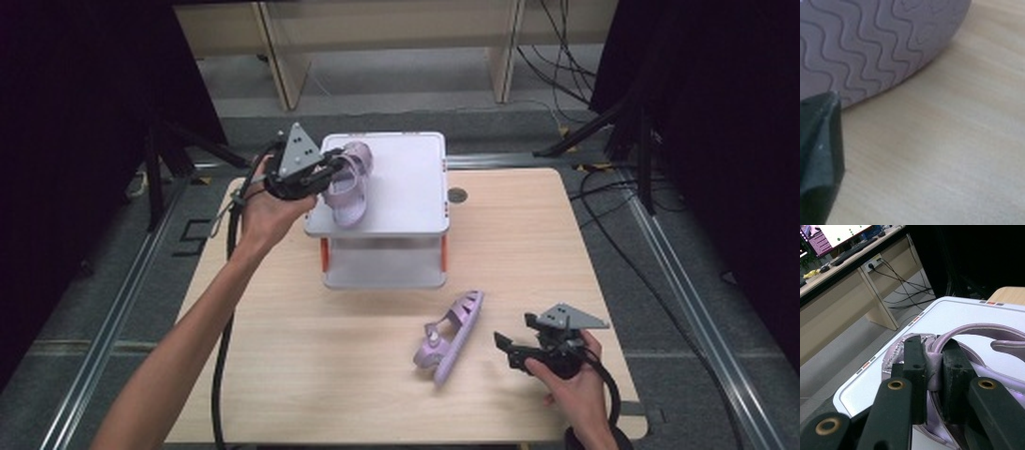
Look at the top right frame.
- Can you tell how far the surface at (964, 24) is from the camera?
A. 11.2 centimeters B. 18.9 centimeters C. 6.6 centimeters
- B.
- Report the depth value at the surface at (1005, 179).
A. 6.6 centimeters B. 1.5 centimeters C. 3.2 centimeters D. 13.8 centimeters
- D.
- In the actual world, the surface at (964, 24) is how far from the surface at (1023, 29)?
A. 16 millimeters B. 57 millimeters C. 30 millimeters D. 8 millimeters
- C.
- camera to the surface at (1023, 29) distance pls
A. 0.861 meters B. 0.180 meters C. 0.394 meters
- B.
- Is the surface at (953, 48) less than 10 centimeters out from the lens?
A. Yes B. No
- B.
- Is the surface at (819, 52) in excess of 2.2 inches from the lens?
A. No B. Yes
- B.
